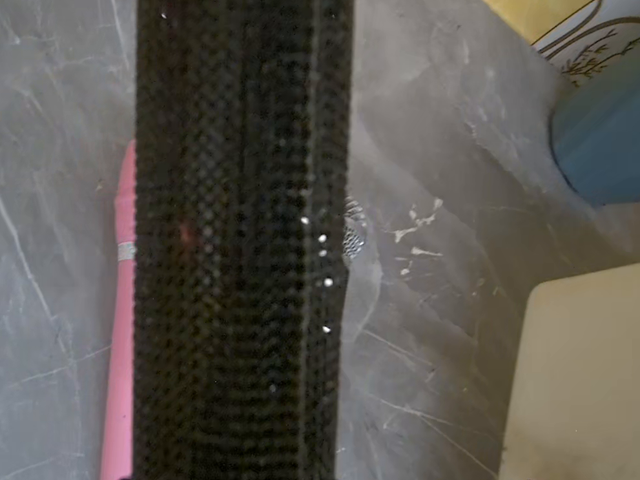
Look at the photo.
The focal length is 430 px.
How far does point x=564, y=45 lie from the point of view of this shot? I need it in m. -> around 0.53 meters
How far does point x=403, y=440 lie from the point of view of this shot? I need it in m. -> around 0.33 meters
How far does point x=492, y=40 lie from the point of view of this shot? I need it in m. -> around 0.48 meters
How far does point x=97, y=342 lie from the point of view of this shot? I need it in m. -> around 0.23 meters
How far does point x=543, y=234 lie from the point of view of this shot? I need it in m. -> around 0.45 meters
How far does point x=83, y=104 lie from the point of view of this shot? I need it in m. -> around 0.26 meters
